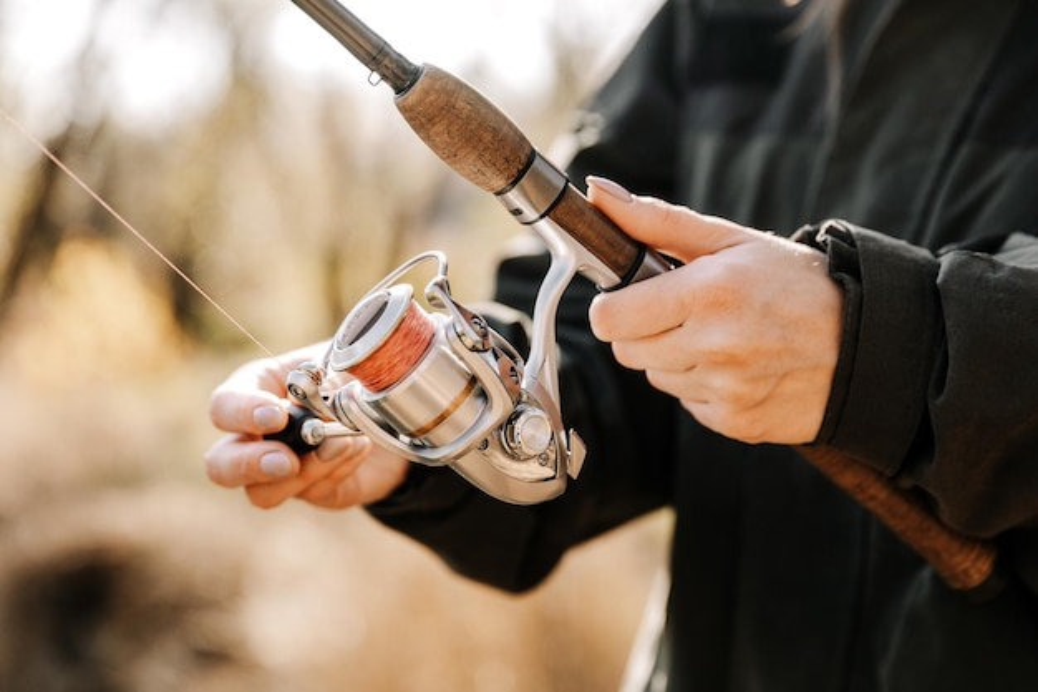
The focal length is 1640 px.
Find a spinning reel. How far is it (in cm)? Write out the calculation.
Position in the image: (445, 385)
Opposite edges: (295, 369), (577, 435)
Apparent size = √((577 − 295)² + (435 − 369)²) = 290 px
True size ≈ 10.5 cm
Distance = focal length × true size ÷ apparent size = 1640 × 10.5 ÷ 290 = 59.4 cm
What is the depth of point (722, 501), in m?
0.78
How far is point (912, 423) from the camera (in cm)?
60.7
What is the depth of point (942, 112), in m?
0.72
